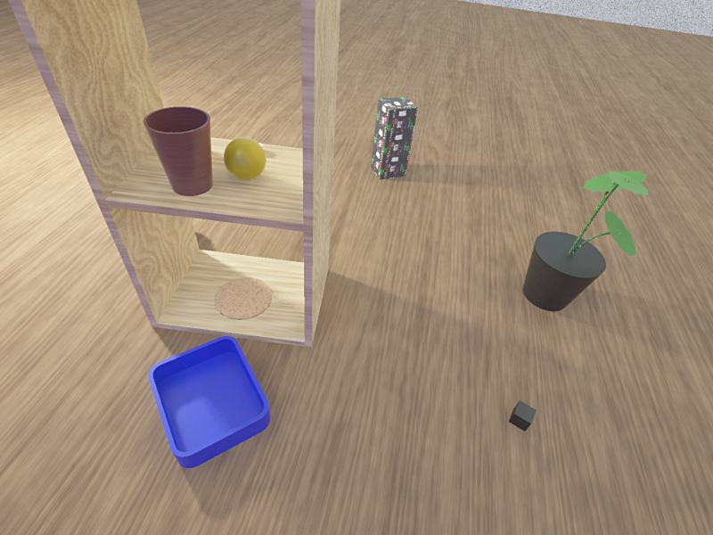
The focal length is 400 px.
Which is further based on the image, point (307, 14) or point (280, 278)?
point (280, 278)

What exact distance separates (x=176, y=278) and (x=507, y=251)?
70.0cm

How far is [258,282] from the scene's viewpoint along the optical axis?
2.507ft

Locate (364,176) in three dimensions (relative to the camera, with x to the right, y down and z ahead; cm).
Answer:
(2.1, -24.6, 109.5)

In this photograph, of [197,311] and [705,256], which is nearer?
[197,311]

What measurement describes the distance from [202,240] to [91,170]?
38.4 cm

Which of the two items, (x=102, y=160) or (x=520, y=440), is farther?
(x=520, y=440)

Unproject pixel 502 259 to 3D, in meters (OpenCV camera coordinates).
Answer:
(0.323, -0.017, 0.894)

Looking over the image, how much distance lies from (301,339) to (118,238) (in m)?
0.31

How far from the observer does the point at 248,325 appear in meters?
0.69

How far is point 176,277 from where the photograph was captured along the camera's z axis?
736 mm

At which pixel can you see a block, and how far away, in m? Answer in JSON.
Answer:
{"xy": [522, 415], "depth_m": 0.601}

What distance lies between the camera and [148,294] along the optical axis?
64.3 cm

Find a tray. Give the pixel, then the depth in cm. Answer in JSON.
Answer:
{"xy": [208, 400], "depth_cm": 60.2}

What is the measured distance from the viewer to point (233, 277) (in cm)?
77.2

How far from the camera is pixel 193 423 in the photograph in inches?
22.69

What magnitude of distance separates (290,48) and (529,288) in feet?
5.25

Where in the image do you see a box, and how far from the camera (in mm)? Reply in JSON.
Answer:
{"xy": [393, 136], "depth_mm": 1013}

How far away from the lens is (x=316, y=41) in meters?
0.37

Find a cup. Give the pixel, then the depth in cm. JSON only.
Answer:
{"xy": [183, 148], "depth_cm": 47.4}

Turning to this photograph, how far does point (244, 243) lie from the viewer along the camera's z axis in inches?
33.95
